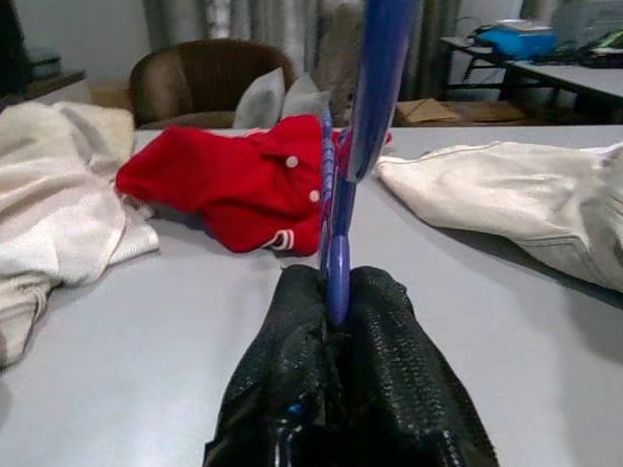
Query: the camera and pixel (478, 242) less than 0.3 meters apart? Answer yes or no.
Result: No
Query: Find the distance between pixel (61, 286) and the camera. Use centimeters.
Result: Approx. 35.9 centimeters
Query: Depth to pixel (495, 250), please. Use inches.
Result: Approx. 16.4 inches
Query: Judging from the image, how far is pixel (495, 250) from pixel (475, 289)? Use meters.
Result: Approx. 0.071 meters
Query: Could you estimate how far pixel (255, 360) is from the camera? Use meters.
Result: Approx. 0.066 meters
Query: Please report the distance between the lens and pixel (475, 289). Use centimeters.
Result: Approx. 36.4 centimeters
